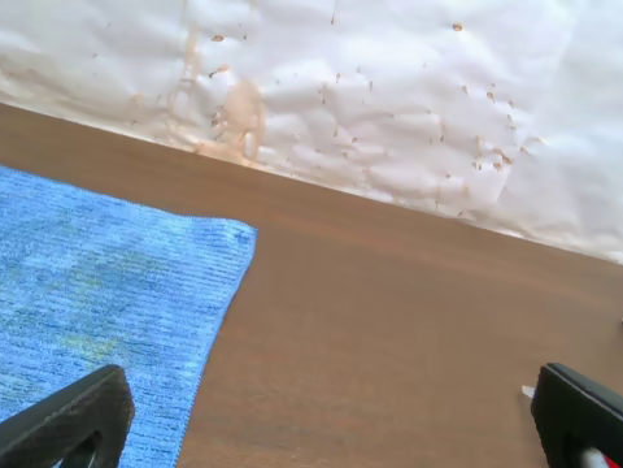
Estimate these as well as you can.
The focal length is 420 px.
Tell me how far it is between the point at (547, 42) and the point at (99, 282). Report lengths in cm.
Estimated: 56.9 centimetres.
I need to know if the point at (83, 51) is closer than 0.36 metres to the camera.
no
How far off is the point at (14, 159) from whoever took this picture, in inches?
The camera is 18.3 inches from the point at (14, 159).
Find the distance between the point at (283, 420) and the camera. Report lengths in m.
Depth: 0.276 metres.
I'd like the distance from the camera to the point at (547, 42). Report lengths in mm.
Approximately 516 millimetres.
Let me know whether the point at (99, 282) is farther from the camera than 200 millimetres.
yes
